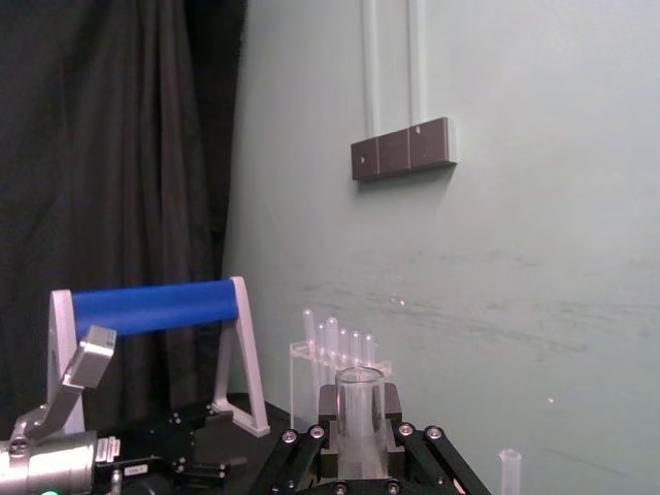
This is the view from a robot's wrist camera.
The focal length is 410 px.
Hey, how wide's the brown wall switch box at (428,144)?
9.1cm

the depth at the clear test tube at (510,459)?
38.1cm

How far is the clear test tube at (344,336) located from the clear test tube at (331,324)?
2.8cm

